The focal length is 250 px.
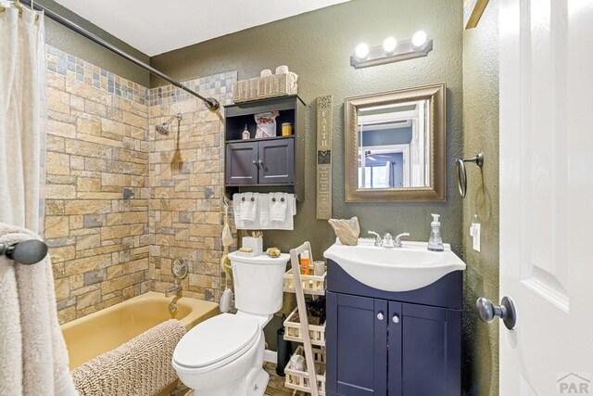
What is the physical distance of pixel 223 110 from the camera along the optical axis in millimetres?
2174

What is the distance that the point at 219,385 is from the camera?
4.26 ft

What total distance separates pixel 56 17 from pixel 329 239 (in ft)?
6.23

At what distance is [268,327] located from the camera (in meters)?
2.04

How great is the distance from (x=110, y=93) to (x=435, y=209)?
2.72 metres

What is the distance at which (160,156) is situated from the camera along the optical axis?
2441 millimetres

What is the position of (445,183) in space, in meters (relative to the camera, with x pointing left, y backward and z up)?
(-0.92, -1.56, 0.09)

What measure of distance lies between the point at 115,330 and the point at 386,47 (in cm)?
298

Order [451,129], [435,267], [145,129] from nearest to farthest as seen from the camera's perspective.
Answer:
[435,267]
[451,129]
[145,129]

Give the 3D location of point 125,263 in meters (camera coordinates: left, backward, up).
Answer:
(1.53, -2.27, -0.59)

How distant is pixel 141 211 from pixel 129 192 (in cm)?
22

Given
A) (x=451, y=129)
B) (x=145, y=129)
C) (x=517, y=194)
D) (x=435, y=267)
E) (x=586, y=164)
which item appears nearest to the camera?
(x=586, y=164)

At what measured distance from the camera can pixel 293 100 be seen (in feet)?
5.86

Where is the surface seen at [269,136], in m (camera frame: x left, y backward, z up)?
(0.21, -1.90, 0.46)

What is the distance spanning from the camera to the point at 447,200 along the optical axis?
5.18ft

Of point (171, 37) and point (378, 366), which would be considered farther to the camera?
point (171, 37)

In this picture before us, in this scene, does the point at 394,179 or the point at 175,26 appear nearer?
the point at 394,179

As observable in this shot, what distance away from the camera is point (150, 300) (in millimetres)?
2295

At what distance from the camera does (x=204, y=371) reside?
1.23 m

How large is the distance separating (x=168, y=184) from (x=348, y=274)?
6.23ft

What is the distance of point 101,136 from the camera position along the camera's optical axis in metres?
2.10

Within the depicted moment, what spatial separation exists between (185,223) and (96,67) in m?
1.47

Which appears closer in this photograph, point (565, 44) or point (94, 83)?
point (565, 44)
